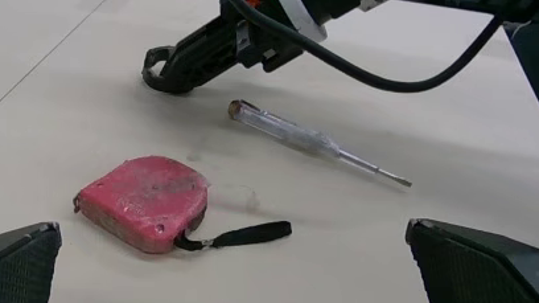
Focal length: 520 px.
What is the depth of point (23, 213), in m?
0.294
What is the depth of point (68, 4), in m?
0.520
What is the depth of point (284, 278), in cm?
26.6
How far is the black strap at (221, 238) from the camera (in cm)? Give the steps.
Real size ~ 6.4 cm
Endpoints: (176, 245), (291, 229)
Apparent size = sqrt((291 - 176)**2 + (245 - 229)**2) = 116 px
Depth = focal length * real size / apparent size = 520 * 6.4 / 116 = 28.7 cm
